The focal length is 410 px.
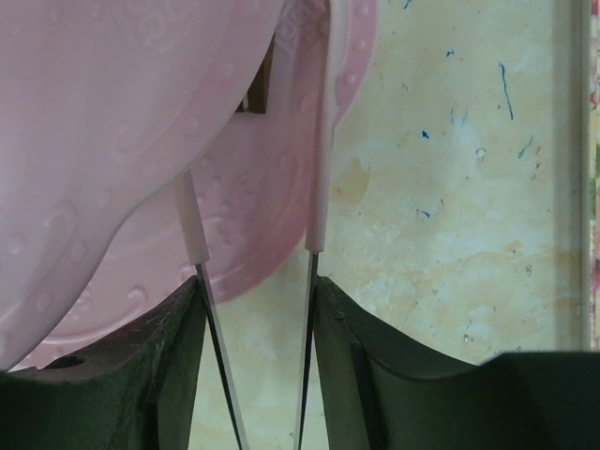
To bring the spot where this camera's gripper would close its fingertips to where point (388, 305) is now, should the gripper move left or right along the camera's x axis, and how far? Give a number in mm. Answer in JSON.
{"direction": "right", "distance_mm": 54}

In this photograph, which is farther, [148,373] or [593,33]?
[593,33]

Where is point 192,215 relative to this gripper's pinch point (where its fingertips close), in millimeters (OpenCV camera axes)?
(-30, -25, 15)

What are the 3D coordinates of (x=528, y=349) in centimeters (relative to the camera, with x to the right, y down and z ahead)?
(10.4, 5.7, 19.1)

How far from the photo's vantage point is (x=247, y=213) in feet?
0.560

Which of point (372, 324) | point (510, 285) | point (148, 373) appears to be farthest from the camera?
point (510, 285)

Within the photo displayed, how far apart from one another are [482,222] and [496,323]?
0.047 meters

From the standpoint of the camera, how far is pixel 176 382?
9.7 cm

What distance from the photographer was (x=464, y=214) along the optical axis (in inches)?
7.24

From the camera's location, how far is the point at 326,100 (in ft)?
0.540

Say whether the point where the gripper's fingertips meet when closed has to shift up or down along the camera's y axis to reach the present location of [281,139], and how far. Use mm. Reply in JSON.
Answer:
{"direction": "up", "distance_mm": 57}

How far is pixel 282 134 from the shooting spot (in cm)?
16.8

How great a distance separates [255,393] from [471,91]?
16.6 centimetres

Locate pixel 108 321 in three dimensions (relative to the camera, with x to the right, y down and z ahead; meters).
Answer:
(-0.081, 0.040, 0.164)

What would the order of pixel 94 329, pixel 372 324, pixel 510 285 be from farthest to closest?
pixel 510 285 > pixel 94 329 > pixel 372 324

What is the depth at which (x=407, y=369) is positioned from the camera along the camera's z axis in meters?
0.068

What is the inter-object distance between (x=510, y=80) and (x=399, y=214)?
74mm

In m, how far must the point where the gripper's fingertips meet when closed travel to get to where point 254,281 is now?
0.030

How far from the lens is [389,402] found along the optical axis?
0.061 metres

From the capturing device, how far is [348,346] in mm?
87

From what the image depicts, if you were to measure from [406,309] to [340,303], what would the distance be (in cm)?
8.3

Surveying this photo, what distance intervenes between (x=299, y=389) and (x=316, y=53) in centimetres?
14.7

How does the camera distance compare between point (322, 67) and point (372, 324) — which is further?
point (322, 67)

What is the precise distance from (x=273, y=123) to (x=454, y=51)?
0.275 ft

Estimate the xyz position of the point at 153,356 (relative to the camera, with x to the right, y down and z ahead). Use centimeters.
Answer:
(-2.9, 2.6, 7.9)

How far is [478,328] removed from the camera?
0.621ft
